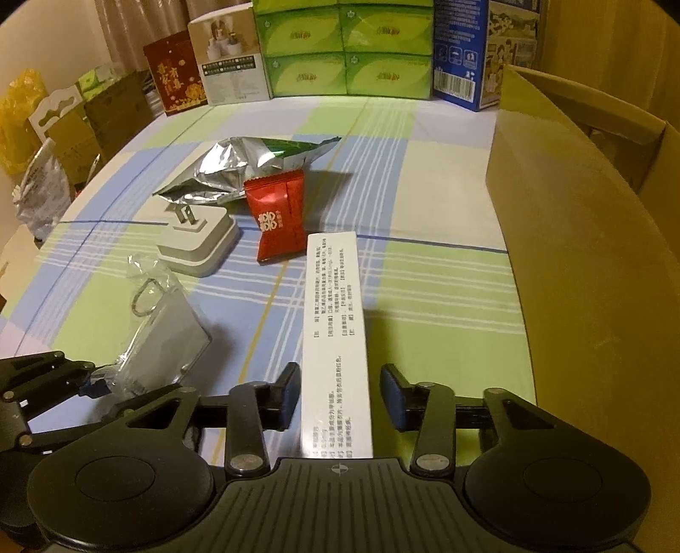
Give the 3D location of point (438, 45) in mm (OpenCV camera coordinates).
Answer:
(152, -379, 357)

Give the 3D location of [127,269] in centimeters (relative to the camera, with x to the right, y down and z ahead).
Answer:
(-20.9, -2.5, 26.5)

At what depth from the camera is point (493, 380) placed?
0.18 m

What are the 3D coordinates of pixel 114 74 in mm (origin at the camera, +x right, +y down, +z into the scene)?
(-956, -939, 849)

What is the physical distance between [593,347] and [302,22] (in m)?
0.52

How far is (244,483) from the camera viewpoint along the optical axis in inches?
1.99

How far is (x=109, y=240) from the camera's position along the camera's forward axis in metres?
0.30

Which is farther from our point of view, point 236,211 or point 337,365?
point 236,211

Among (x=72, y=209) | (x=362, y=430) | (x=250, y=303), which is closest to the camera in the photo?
(x=362, y=430)

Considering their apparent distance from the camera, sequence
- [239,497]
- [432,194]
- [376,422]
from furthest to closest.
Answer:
[432,194], [376,422], [239,497]

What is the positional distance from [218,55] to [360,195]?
404 mm

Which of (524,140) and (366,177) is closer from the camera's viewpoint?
(524,140)

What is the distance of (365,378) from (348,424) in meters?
0.02

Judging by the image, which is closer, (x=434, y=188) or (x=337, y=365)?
(x=337, y=365)

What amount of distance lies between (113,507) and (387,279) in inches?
8.48

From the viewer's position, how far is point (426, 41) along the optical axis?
0.34m

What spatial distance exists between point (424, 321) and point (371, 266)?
0.06 meters

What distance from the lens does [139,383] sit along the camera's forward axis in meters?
0.15

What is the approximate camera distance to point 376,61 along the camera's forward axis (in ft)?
1.26

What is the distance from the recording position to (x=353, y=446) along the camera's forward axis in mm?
85

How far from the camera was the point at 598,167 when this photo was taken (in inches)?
3.78

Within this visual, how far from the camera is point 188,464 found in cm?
5.2

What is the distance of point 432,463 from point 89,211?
49.9 centimetres
